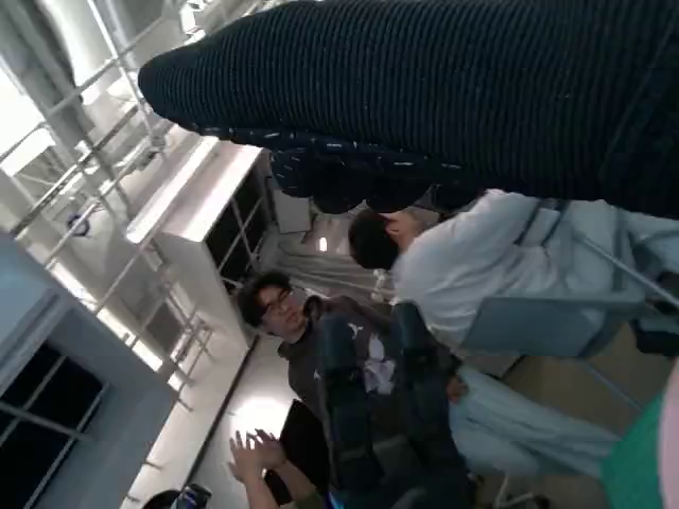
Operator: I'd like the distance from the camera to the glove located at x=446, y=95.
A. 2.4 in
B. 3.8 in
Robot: A
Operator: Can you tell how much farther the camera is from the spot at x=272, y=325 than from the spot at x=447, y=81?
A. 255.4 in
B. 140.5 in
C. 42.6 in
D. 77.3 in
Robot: C
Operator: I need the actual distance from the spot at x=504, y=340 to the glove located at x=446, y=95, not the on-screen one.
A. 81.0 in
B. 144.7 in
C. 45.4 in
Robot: C
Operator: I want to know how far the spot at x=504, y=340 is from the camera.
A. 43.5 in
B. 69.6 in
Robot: A
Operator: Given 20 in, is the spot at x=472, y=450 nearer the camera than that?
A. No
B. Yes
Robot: A
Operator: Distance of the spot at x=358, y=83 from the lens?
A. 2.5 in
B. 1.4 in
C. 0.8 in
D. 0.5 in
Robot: A
